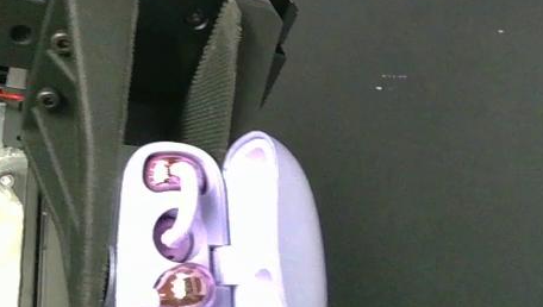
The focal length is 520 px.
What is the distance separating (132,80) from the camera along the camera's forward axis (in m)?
0.17

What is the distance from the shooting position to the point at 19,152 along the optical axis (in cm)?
45.4

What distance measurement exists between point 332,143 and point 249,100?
0.39 meters

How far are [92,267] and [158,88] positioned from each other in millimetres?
71

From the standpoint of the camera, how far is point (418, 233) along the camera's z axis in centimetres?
51.2

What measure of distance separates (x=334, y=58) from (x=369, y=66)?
4.4 centimetres

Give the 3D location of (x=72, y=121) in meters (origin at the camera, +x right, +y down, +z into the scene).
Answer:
(-0.061, -0.010, 0.156)

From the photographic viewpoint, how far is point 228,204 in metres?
0.14

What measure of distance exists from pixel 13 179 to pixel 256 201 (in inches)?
15.20

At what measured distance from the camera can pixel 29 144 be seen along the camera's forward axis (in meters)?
0.16

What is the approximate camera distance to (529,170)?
580 mm

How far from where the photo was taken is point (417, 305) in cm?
47.9

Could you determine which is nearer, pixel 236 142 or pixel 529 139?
pixel 236 142

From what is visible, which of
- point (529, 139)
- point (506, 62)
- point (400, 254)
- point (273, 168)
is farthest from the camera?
point (506, 62)

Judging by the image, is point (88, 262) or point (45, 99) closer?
point (88, 262)

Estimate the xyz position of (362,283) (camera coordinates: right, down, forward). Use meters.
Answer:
(0.082, 0.116, 0.477)

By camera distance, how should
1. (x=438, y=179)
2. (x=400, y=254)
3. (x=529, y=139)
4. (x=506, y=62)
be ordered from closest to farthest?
(x=400, y=254), (x=438, y=179), (x=529, y=139), (x=506, y=62)

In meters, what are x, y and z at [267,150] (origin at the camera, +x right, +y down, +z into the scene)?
(-0.001, -0.001, 0.127)

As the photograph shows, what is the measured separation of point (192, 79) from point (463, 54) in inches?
21.71

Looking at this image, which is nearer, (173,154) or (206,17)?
(173,154)

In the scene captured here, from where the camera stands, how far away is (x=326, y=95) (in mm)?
565

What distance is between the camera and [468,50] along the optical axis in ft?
2.13

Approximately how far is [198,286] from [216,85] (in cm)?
6.1
